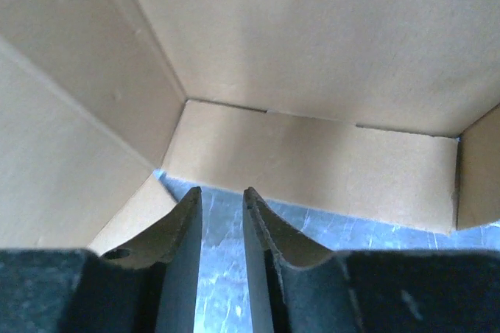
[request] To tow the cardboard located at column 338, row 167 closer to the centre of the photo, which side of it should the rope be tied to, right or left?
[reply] Left
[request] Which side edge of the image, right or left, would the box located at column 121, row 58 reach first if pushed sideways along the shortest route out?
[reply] Left
